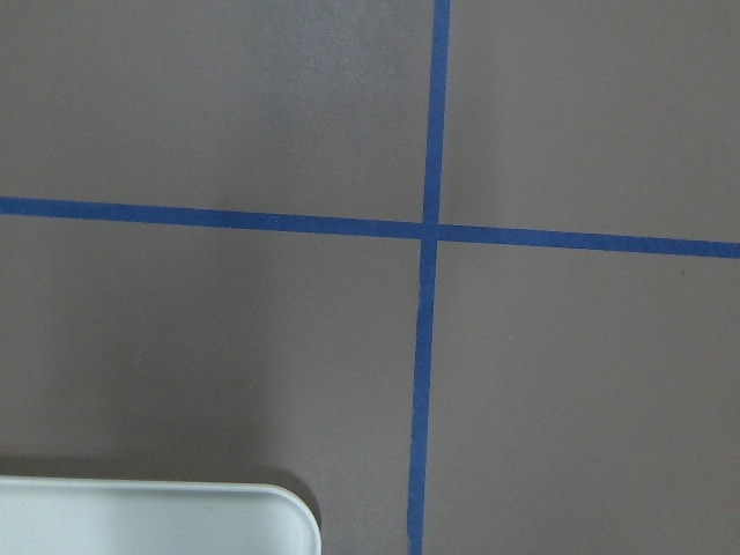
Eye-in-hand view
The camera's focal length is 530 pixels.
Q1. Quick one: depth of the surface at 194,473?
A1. around 31.0 centimetres

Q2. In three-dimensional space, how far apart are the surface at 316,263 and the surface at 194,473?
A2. around 14.1 centimetres

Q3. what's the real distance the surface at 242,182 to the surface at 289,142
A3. around 3.6 centimetres

